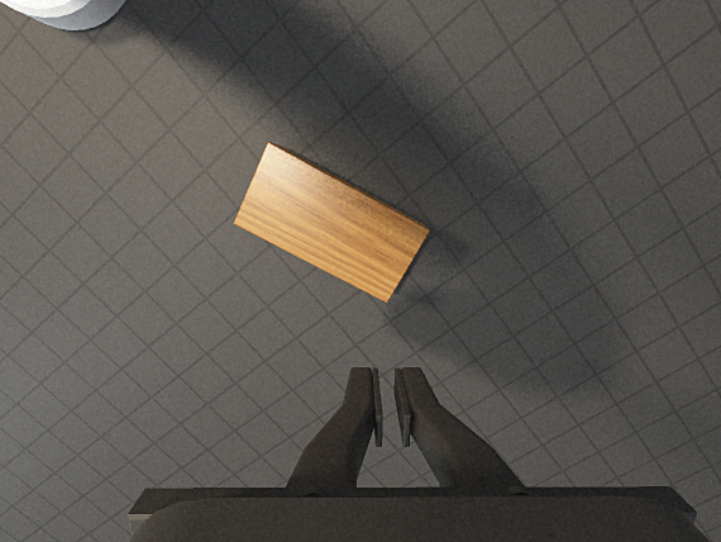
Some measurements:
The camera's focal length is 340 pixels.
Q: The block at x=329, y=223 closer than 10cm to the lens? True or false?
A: false
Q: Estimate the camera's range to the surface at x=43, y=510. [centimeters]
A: approx. 30.7cm
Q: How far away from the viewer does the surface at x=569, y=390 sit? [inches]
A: approx. 10.1in
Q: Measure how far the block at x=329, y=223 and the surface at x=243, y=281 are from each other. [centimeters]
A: approx. 8.5cm
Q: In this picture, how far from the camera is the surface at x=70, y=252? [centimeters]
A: approx. 24.1cm
